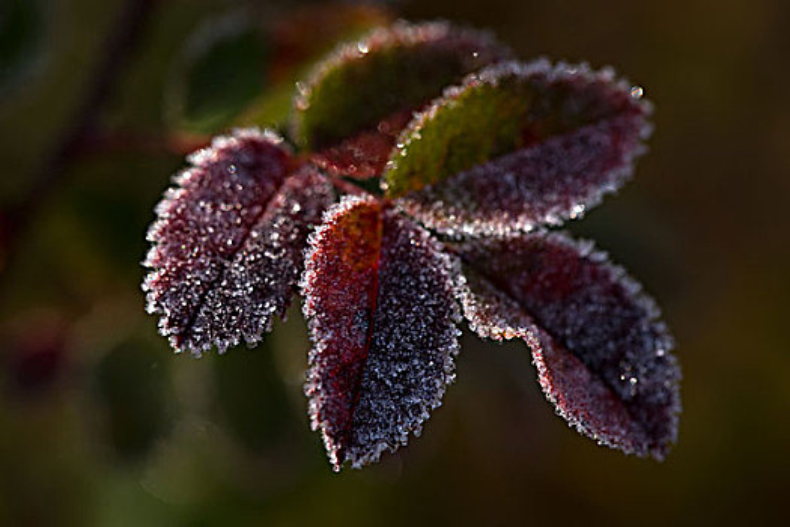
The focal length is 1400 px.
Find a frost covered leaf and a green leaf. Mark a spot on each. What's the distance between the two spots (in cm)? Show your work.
Frost covered leaf: at (375, 328), depth ≈ 13.0 cm
Green leaf: at (504, 121), depth ≈ 14.4 cm
Offset across the image ≈ 2.4 cm
Depth offset = 14.4 - 13.0 = 1.4 cm
Straight-line distance = √(offset across the image² + depth offset²) = √(2.4² + 1.4²) = 2.8 cm
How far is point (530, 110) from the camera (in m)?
0.144
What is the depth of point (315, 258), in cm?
13.2
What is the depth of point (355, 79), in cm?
15.8
